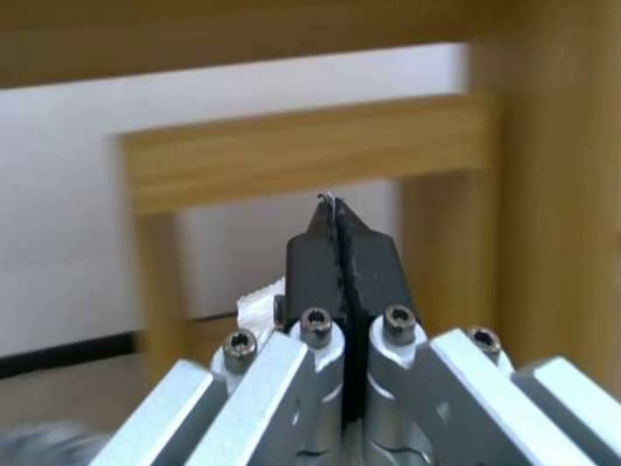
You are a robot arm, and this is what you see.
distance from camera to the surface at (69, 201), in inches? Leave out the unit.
36.4

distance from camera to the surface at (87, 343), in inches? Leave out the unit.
39.4

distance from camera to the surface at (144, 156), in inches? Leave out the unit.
20.6

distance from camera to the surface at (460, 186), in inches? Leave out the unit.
26.2

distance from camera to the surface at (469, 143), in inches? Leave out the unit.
24.7

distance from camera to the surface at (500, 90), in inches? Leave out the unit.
26.6

